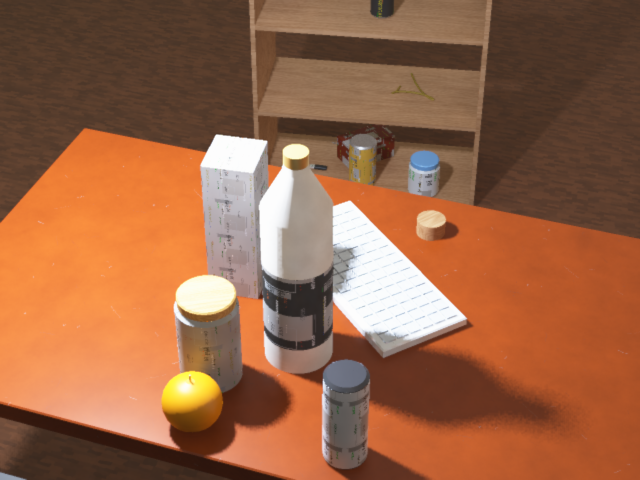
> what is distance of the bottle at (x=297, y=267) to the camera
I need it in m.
1.53 metres.
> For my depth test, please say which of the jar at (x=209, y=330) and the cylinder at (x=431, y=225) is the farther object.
My answer is the cylinder.
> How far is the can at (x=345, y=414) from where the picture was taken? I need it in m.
I'd say 1.45 metres.
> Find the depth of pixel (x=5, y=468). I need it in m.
The camera is 2.45 metres from pixel (x=5, y=468).
